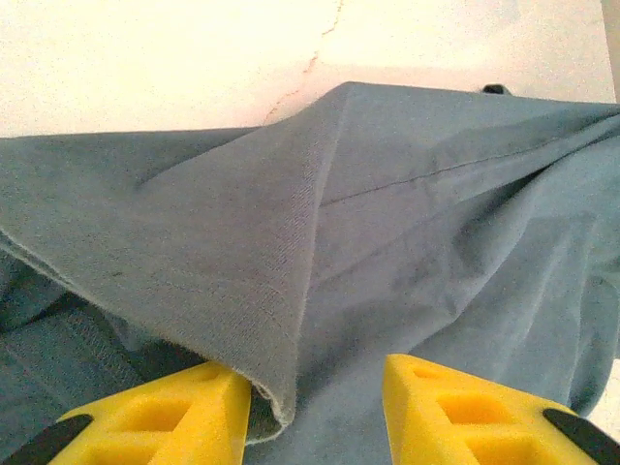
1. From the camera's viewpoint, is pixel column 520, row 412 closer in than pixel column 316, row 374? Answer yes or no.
Yes
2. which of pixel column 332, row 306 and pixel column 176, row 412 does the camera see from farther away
Pixel column 332, row 306
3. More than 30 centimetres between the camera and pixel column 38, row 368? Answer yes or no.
No
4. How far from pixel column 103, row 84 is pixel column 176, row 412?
12.5 centimetres
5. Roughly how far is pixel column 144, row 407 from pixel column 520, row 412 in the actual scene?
6.7 centimetres
